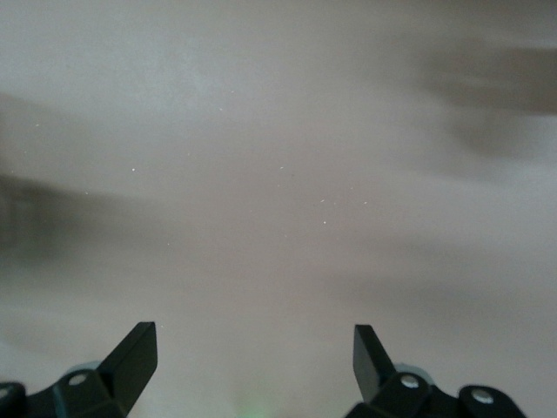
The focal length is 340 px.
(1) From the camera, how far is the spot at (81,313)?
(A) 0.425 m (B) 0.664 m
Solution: B
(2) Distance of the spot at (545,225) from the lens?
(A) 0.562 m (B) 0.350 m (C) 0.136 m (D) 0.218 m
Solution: A
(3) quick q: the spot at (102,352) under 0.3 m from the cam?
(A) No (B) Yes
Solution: A
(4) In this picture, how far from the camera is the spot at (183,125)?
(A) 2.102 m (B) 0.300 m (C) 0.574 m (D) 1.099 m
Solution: C
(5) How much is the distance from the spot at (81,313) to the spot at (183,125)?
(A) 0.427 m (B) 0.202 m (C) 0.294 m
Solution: A
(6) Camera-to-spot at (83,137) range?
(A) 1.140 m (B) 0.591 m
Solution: B
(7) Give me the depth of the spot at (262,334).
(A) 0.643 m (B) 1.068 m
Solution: A
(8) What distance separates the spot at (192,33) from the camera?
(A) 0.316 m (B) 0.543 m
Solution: B
